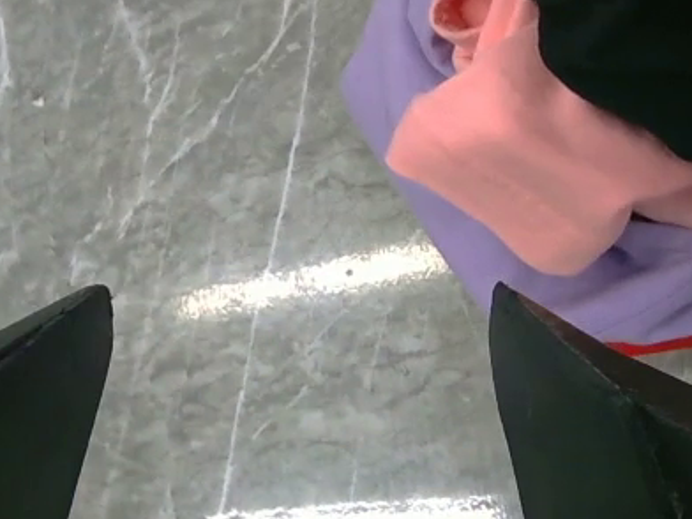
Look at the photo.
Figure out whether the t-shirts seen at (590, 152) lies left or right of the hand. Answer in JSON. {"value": "right"}
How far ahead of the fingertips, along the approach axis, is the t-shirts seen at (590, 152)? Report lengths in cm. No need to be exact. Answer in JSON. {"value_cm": 7}
